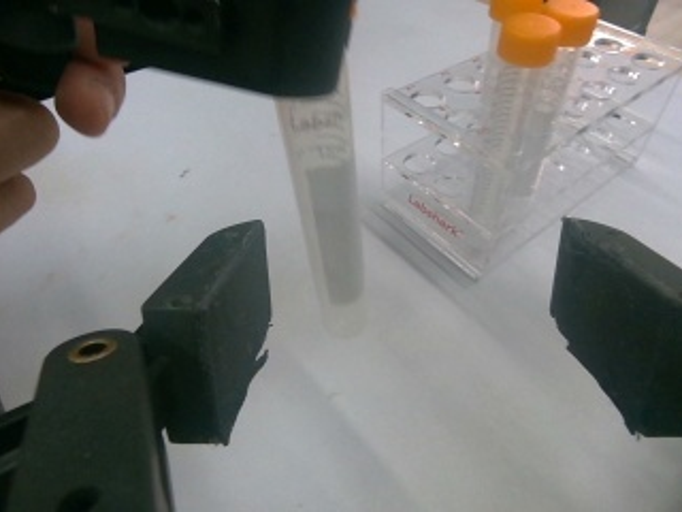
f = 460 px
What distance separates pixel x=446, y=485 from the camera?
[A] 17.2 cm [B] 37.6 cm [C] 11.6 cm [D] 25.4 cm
[A]
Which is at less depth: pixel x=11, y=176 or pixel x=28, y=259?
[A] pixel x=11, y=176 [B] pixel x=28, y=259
[A]
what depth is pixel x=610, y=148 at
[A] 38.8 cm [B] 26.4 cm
[B]
